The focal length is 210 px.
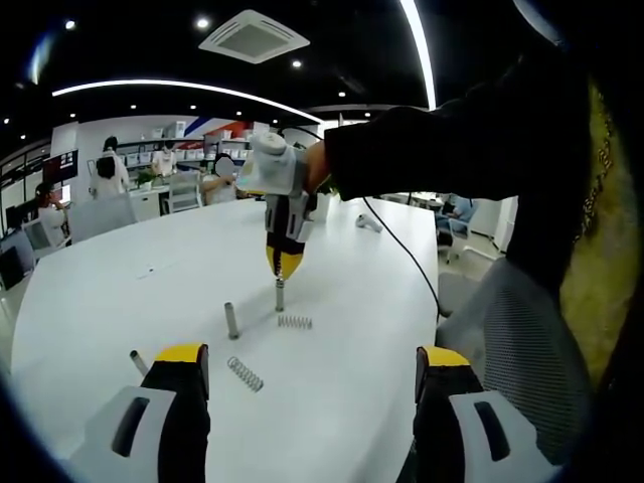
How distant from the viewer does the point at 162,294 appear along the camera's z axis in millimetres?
335

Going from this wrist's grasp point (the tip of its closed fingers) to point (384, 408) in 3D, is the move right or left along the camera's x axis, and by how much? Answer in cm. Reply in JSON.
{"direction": "right", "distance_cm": 7.4}

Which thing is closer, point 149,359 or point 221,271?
point 149,359

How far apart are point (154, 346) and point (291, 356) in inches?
8.02

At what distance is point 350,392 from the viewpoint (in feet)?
0.68

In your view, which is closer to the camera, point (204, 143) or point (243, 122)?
point (204, 143)

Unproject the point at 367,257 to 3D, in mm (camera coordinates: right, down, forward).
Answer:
(147, 17, 596)

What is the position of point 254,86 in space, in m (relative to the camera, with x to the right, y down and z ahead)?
(-1.316, -3.516, 3.390)

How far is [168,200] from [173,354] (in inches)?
121.38

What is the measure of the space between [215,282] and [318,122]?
6460mm

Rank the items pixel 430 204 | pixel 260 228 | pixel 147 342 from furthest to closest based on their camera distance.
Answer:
1. pixel 430 204
2. pixel 260 228
3. pixel 147 342

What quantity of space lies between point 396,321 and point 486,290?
0.533ft

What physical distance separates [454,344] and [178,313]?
0.44m

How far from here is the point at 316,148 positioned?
0.905ft

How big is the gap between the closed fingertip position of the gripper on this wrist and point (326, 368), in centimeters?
15.5

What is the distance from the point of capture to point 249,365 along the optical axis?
232 mm

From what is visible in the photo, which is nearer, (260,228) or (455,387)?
(455,387)

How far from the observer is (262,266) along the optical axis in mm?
495

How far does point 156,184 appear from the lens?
256.0 cm

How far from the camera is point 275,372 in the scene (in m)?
0.23

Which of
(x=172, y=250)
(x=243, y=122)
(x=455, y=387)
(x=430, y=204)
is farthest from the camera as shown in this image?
(x=243, y=122)

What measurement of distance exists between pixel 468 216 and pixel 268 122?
6.29 metres

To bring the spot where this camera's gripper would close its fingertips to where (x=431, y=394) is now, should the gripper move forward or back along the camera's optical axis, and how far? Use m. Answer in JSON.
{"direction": "back", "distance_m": 0.054}

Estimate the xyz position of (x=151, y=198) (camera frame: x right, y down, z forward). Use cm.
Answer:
(-207.4, -66.3, 204.2)

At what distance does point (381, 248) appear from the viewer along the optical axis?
2.215 ft

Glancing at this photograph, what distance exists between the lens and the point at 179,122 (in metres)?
3.71

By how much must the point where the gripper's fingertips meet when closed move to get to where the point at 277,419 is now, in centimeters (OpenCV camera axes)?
(-4.4, 11.5, 5.2)
